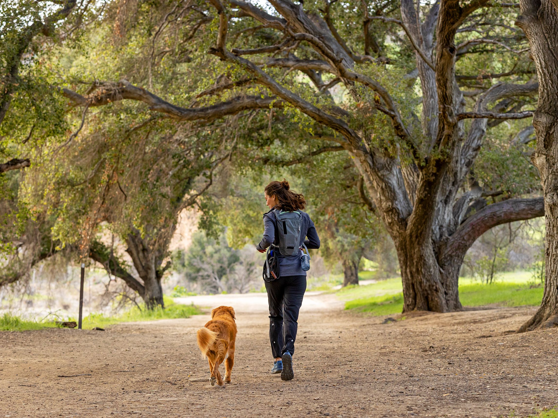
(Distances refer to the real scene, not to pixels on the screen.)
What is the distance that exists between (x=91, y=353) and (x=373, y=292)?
41199 mm

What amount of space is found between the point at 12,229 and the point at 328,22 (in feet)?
34.1

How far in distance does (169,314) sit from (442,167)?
54.5 feet

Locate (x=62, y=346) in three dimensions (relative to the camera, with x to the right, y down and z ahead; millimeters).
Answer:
(-3645, 2315, 19023)

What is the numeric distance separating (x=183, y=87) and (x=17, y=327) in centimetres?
731

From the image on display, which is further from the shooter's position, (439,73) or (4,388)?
(439,73)

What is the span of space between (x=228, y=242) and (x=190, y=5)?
42.9m

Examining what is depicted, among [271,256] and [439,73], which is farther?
[439,73]

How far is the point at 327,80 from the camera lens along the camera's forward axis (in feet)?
115

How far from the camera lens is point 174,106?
22989 mm

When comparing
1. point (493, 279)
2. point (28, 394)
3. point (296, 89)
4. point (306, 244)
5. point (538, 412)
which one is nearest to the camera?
point (538, 412)

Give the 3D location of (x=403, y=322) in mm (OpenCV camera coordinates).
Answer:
(2814, 2568, 25448)

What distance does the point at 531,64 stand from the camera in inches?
1154

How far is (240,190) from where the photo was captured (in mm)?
56379

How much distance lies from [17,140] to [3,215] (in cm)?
383

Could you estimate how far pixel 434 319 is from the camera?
79.3ft

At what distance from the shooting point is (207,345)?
10.5m

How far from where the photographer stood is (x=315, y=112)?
75.5ft

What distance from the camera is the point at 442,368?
12559mm

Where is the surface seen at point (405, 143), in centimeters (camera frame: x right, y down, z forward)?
(258, -133, 2298)

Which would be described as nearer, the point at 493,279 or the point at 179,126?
the point at 179,126

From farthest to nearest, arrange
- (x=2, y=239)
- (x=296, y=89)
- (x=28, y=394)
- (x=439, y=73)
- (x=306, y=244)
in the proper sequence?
(x=2, y=239) > (x=296, y=89) > (x=439, y=73) > (x=306, y=244) > (x=28, y=394)

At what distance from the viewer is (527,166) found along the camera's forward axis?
29.8m
